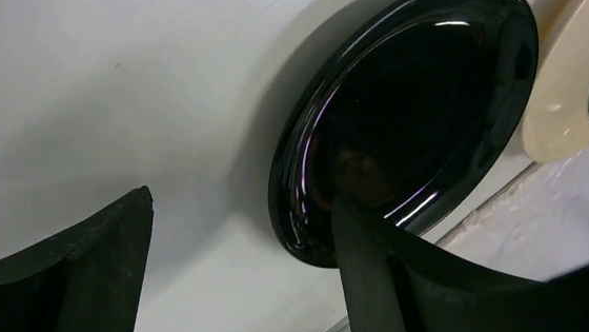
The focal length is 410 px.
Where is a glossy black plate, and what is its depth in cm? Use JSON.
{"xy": [403, 120], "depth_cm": 19.3}
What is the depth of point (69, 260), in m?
0.084
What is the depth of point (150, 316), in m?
0.200
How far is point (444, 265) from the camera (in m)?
0.079
